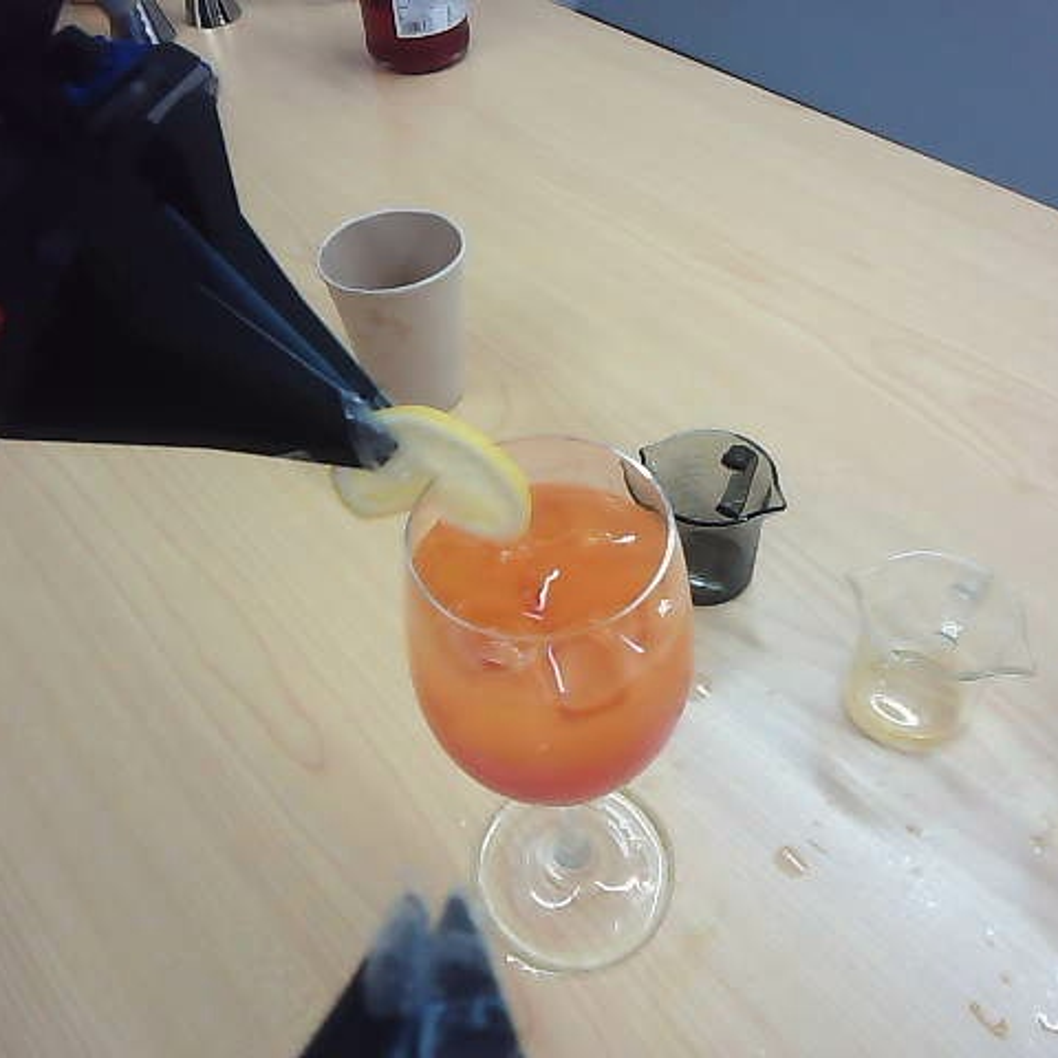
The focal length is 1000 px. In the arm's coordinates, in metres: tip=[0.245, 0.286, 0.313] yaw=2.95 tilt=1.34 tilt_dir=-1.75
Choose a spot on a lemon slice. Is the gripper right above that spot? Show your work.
Lemon slice: at (481, 486)
Spot straight below the gripper: below the image
Gap right in the image ≈ -0.010 m
Gap up in the image ≈ 0.134 m
Image right, in the arm's axes = (cos(yaw), sin(yaw)) = (cos(2.95), sin(2.95)) = (-0.982, 0.190)
Image up, in the arm's axes = (-sin(yaw), cos(yaw)) = (-0.190, -0.982)
Move = gap right × image right + gap up × image up = -0.010 × (-0.982, 0.190) + 0.134 × (-0.190, -0.982) = (-0.016, -0.133) m
Goal = tip + move = (0.245, 0.286) + (-0.016, -0.133) = (0.229, 0.153) m
Distance to move = √((-0.016)² + (-0.133)²) = 0.134 m
Lined up (within 0.02 m)? 0.134 ≥ 0.02, so no
